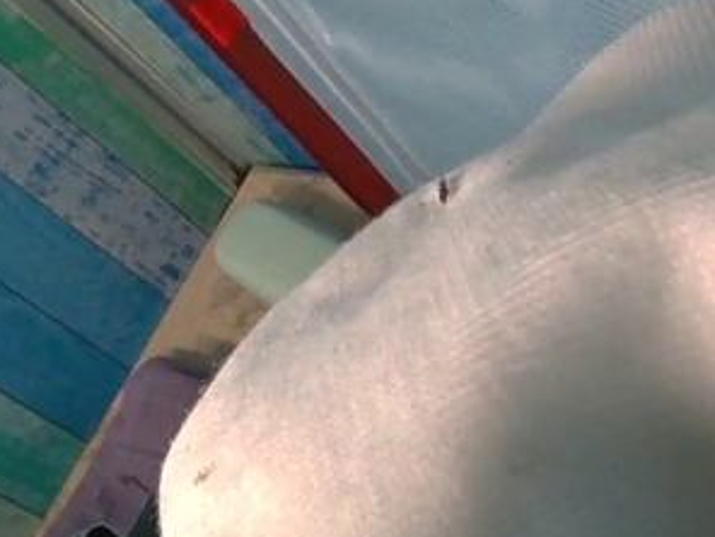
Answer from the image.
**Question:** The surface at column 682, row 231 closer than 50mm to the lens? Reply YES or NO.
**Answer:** NO

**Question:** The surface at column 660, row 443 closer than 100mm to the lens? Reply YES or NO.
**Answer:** YES

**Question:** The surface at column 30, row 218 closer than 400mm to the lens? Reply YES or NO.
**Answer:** NO

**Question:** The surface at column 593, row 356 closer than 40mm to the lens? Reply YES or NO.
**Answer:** NO

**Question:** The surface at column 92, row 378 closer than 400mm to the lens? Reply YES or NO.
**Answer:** NO

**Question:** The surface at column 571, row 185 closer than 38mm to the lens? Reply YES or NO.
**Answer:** NO

